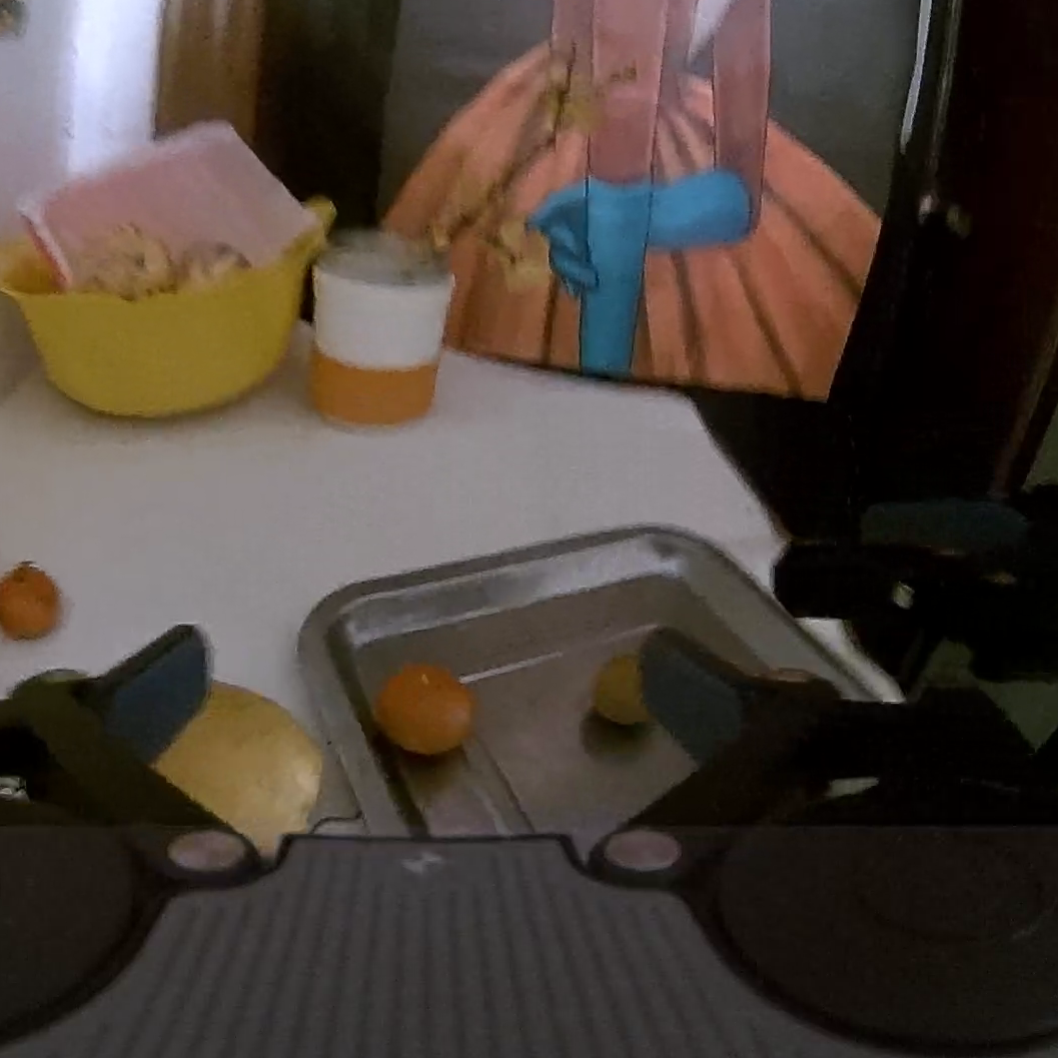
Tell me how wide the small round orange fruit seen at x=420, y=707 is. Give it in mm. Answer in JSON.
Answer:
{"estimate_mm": 33}
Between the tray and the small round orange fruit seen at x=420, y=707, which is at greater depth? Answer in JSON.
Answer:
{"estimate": "tray"}
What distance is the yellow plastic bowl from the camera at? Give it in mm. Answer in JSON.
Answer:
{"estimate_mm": 377}
